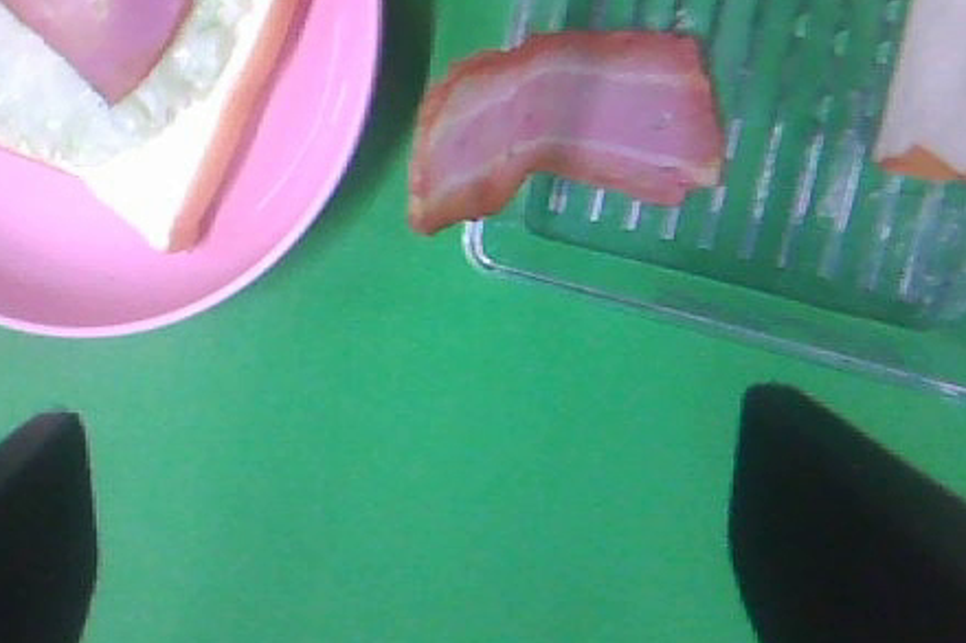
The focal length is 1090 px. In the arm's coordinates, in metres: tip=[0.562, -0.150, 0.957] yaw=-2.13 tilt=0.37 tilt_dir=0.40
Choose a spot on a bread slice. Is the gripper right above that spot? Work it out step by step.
Bread slice: pixel (163, 187)
Spot straight below the gripper: (596, 192)
Gap right in the image ≈ -0.129 m
Gap up in the image ≈ -0.002 m
Image right, in the arm's axes = (cos(yaw), sin(yaw)) = (cos(-2.13), sin(-2.13)) = (-0.531, -0.848)
Image up, in the arm's axes = (-sin(yaw), cos(yaw)) = (0.848, -0.531)
Move = gap right · image right + gap up · image up = -0.129 · (-0.531, -0.848) + (-0.002) · (0.848, -0.531) = (0.067, 0.110) m
Target = tip + move = (0.562, -0.150) + (0.067, 0.110) = (0.629, -0.040) m
Distance to move = √(0.067² + 0.110²) = 0.129 m
Lined up (within 0.02 m)? 0.129 ≥ 0.02, so no
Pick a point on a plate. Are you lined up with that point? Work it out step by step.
Plate: pixel (3, 233)
Spot straight below the gripper: (596, 192)
Gap right in the image ≈ -0.194 m
Gap up in the image ≈ -0.022 m
Image right, in the arm's axes = (cos(yaw), sin(yaw)) = (cos(-2.13), sin(-2.13)) = (-0.531, -0.848)
Image up, in the arm's axes = (-sin(yaw), cos(yaw)) = (0.848, -0.531)
Move = gap right · image right + gap up · image up = -0.194 · (-0.531, -0.848) + (-0.022) · (0.848, -0.531) = (0.084, 0.176) m
Target = tip + move = (0.562, -0.150) + (0.084, 0.176) = (0.646, 0.026) m
Distance to move = √(0.084² + 0.176²) = 0.195 m
Lined up (within 0.02 m)? 0.195 ≥ 0.02, so no
